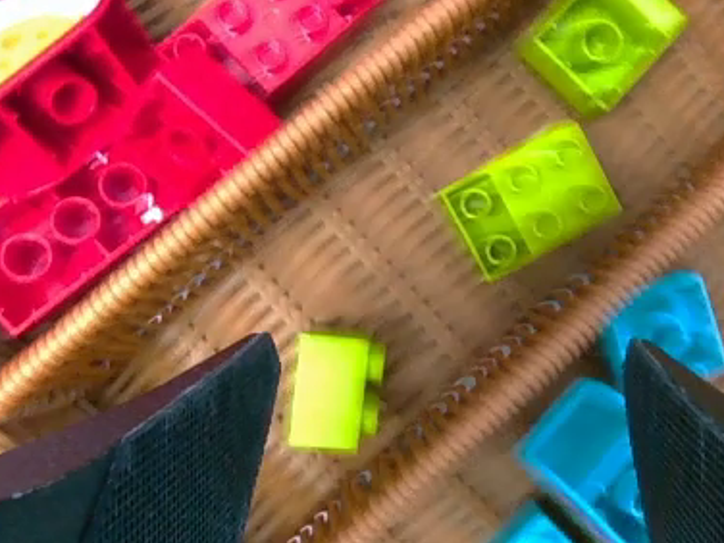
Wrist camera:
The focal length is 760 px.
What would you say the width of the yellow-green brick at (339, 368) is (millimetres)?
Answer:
It's about 25 millimetres across.
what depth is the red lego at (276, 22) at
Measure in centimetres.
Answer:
The red lego at (276, 22) sits about 22.1 centimetres away.
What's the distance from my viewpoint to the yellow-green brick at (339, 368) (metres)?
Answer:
I'd estimate 0.211 metres.
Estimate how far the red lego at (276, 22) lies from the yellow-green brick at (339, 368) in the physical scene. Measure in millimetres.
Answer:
Estimated: 103 millimetres.
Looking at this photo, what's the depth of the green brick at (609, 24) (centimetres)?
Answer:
The camera is 22.9 centimetres from the green brick at (609, 24).
